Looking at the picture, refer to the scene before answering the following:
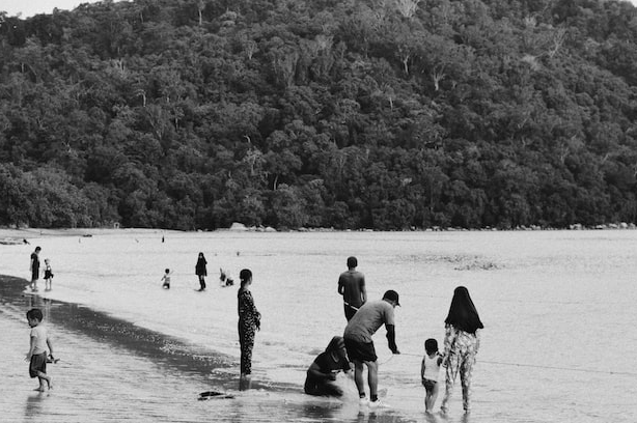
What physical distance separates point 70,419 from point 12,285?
80.7 feet

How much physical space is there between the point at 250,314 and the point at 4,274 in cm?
2926

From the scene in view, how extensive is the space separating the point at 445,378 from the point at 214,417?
10.8ft

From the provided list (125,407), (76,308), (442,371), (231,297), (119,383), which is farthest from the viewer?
(231,297)

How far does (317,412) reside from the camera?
12114 mm

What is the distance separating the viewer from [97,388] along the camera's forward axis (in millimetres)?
13196

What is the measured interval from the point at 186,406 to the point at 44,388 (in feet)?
6.15

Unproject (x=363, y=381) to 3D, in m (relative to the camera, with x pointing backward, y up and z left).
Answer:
(-14.65, -2.41, -0.63)

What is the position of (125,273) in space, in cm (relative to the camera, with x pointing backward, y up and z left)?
(-4616, -285, 889)

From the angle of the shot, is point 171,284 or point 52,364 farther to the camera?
point 171,284

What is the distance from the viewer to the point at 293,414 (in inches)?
469

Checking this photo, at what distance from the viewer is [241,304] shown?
13.8m

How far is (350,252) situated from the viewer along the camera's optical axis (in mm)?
74753

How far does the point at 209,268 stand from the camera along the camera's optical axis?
52850 mm

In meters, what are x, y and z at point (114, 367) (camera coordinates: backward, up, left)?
(-15.49, -2.40, 3.13)

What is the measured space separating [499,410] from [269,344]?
7545mm

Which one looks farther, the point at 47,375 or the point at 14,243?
the point at 14,243

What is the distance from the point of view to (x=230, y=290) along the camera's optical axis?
3695 centimetres

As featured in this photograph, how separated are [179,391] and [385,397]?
2.76m

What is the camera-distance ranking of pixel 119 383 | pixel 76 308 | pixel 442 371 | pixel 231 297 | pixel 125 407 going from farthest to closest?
pixel 231 297 > pixel 76 308 > pixel 442 371 > pixel 119 383 > pixel 125 407

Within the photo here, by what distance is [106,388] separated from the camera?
43.5 ft

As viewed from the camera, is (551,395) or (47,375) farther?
(551,395)

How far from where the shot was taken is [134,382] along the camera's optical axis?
13939mm
